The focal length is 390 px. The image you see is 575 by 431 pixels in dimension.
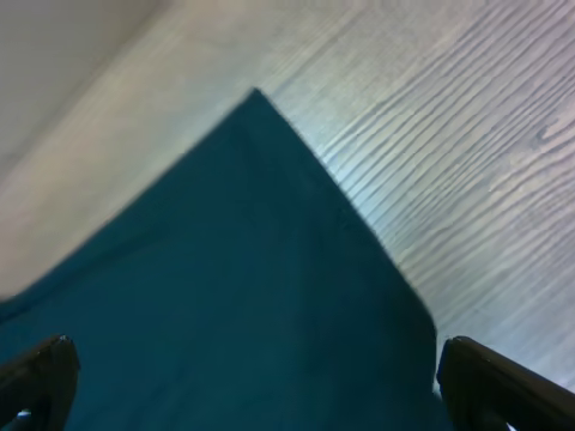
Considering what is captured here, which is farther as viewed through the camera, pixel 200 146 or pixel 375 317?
pixel 200 146

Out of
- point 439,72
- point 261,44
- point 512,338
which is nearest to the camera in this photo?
point 512,338

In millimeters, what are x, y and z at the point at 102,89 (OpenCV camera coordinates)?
(-226, -155, 456)

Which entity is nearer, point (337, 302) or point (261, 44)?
point (337, 302)

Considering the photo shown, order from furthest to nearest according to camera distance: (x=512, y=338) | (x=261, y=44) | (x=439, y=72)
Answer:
(x=261, y=44)
(x=439, y=72)
(x=512, y=338)

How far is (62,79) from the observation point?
0.414 m

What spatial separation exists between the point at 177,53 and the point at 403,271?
34.5 centimetres

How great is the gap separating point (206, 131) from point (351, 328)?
259 mm

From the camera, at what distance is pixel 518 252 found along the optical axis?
365 mm

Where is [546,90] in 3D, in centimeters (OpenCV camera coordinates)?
(23.6, -11.5, 37.1)

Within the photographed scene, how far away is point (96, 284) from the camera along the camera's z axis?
17.19 inches

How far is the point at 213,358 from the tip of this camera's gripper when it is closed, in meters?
0.339

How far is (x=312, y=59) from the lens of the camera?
413 millimetres

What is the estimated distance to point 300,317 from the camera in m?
0.394

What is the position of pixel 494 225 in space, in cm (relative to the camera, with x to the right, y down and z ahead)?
(18.8, 0.9, 37.0)

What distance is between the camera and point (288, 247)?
402mm

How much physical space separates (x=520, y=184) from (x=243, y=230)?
10.45 inches

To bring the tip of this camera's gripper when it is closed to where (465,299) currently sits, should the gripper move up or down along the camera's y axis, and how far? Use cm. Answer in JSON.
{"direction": "down", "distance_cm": 4.3}

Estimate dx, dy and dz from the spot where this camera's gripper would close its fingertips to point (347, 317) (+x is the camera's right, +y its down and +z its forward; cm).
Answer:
(6.6, 6.6, 29.1)

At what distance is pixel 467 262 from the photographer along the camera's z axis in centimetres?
37.1

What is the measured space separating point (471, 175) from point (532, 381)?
0.338 meters

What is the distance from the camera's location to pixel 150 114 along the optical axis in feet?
1.451

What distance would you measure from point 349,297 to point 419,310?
0.066 m

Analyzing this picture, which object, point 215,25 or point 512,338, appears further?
point 215,25

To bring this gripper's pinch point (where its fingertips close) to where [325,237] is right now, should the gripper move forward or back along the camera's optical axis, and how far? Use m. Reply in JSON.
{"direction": "forward", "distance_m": 0.301}

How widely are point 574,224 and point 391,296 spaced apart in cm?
16.9

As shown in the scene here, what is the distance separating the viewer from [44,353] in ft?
0.254
